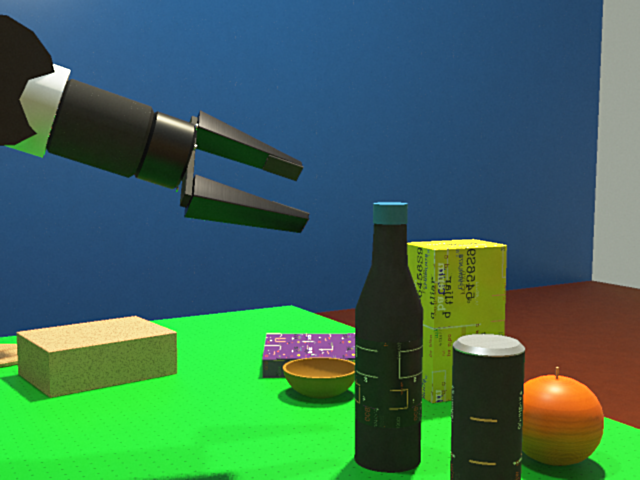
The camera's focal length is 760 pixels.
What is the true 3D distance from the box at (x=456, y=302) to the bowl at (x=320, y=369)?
Roughly 18.8cm.
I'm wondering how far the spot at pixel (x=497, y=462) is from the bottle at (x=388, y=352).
Roughly 13.4cm in a straight line.
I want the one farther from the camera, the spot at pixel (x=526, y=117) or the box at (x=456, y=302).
Farther: the spot at pixel (x=526, y=117)
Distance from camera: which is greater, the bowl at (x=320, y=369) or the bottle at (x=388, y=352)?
The bowl is farther.
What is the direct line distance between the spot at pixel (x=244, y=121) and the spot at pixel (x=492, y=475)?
Somewhere around 389.1cm.
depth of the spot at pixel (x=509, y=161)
536.6cm or so.
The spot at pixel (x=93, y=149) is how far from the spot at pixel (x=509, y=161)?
I'd say 501.2cm.
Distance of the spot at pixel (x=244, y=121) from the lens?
Roughly 431.7cm from the viewpoint.
